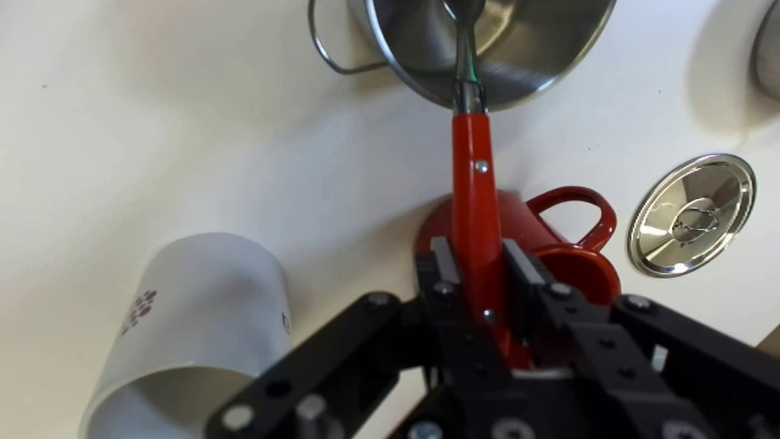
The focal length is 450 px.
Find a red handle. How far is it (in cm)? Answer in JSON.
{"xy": [475, 200], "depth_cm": 15.6}
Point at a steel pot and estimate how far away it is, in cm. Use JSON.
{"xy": [537, 34], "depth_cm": 19.8}
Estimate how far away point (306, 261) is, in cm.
26.5
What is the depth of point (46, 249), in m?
0.230
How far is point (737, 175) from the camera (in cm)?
30.8
